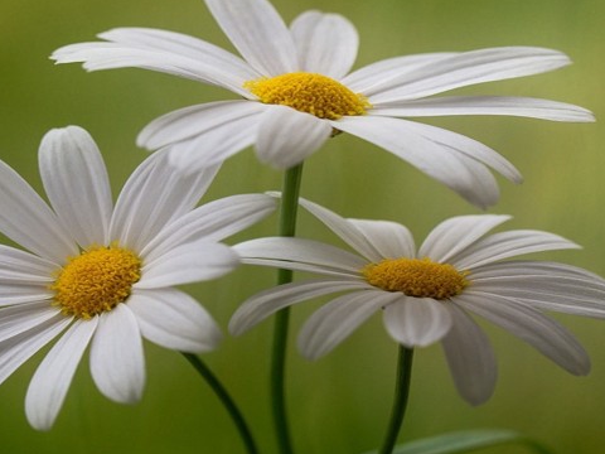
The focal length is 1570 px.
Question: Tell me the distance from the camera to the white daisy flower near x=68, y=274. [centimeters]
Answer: 16.1

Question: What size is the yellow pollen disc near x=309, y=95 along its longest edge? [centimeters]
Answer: 1.3

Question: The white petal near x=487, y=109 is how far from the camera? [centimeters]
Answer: 15.8

